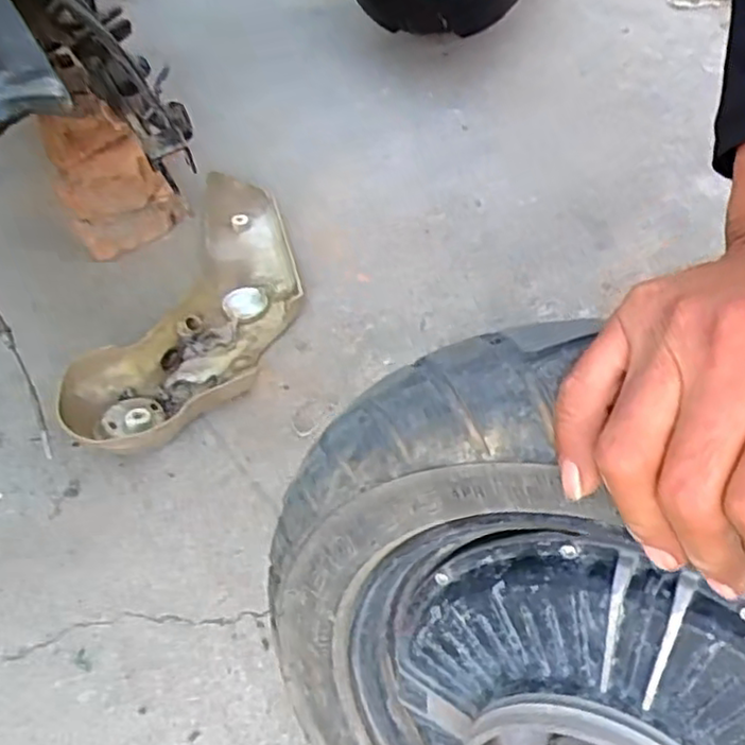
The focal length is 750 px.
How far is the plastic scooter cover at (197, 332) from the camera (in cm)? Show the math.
Edge pixels: (274, 198), (93, 448)
Real size ~ 31.7 cm
Size in pixels = sqrt((274 - 93)**2 + (448 - 198)**2) = 309 px
Depth = focal length * real size / size in pixels = 750 * 31.7 / 309 = 76.9 cm
